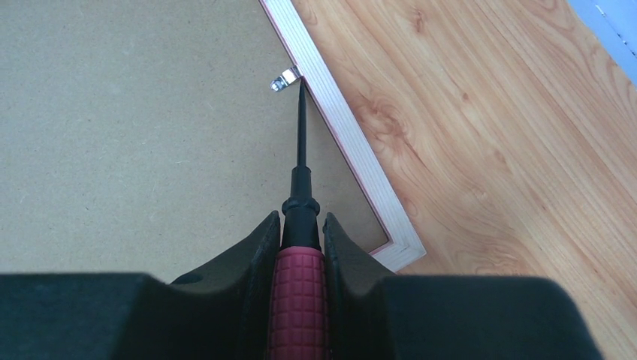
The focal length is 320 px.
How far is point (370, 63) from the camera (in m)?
0.203
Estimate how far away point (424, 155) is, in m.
0.202
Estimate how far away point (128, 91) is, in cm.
18.5
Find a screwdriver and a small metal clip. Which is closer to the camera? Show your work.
Screwdriver: at (297, 335), depth ≈ 9.4 cm
Small metal clip: at (291, 75), depth ≈ 18.9 cm
Comparison: 9.4 < 18.9
Closer to the camera: screwdriver
